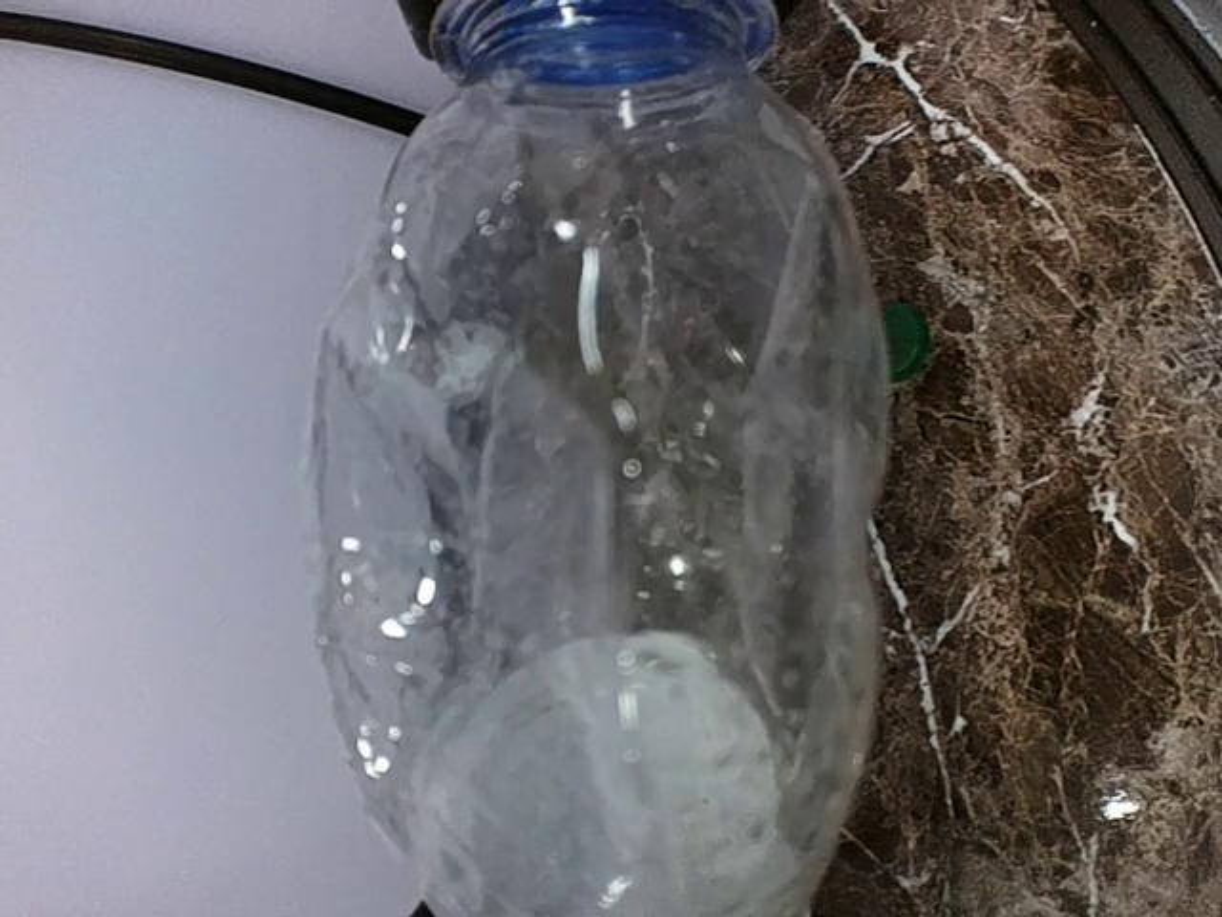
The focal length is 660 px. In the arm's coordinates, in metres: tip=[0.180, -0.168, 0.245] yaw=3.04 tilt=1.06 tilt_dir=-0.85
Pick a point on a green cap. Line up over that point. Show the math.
Green cap: pixel (905, 323)
Spot straight below the gripper: (1037, 649)
Offset right in the picture ≈ -0.046 m
Offset up in the picture ≈ 0.161 m
Picture right, in the arm's axes = (cos(yaw), sin(yaw)) = (cos(3.04), sin(3.04)) = (-0.995, 0.101)
Picture up, in the arm's axes = (-sin(yaw), cos(yaw)) = (-0.101, -0.995)
Move = offset right × picture right + offset up × picture up = -0.046 × (-0.995, 0.101) + 0.161 × (-0.101, -0.995) = (0.030, -0.165) m
Goal = tip + move = (0.180, -0.168) + (0.030, -0.165) = (0.210, -0.333) m
Length of the move = √(0.030² + (-0.165)²) = 0.168 m
Lined up already (within 0.02 m)? 0.168 ≥ 0.02, so no
